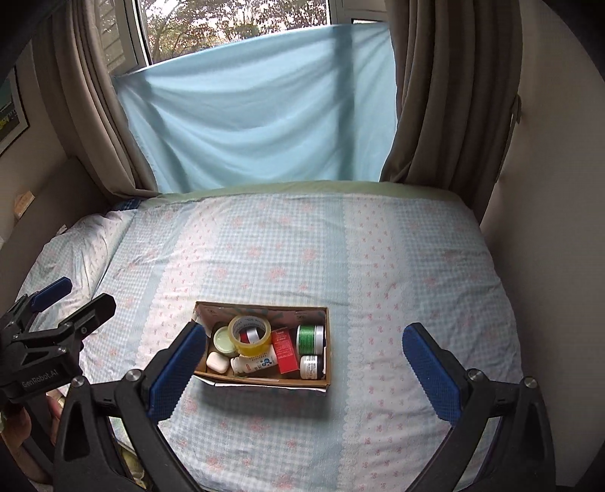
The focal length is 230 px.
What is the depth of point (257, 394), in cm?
46.4
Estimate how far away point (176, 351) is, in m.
0.09
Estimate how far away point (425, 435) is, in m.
0.35
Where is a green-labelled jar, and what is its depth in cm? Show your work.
Pixel: (311, 339)
Edge pixels: (310, 325), (310, 355)
Span in pixels = 355 - 325 = 30 px
Real span ≈ 6.6 cm
Depth = focal length * real span / span in pixels = 230 * 6.6 / 30 = 50.6 cm
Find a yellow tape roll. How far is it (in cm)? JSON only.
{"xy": [250, 347], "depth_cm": 44.8}
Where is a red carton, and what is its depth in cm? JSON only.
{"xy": [286, 356], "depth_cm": 48.1}
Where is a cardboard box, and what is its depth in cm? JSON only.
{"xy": [328, 350], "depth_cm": 43.1}
